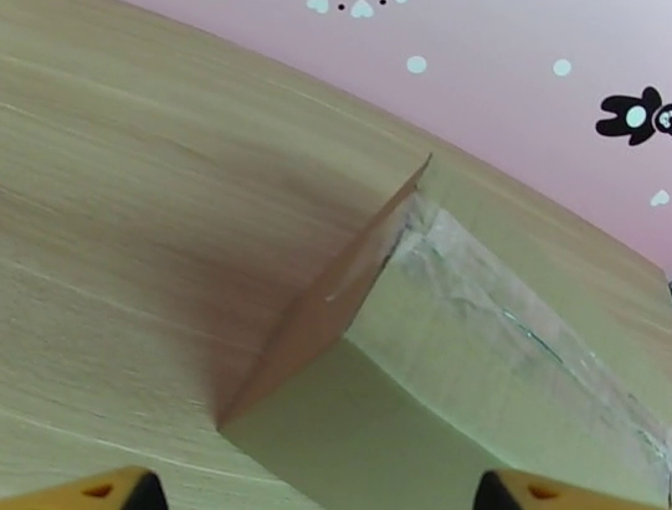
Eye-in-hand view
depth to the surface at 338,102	0.555 meters
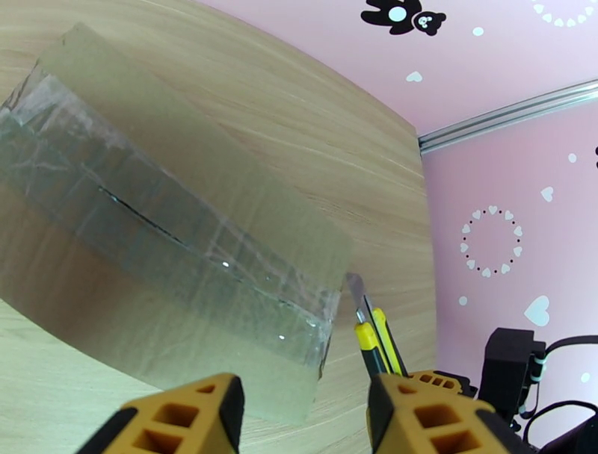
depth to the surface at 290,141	0.433 meters
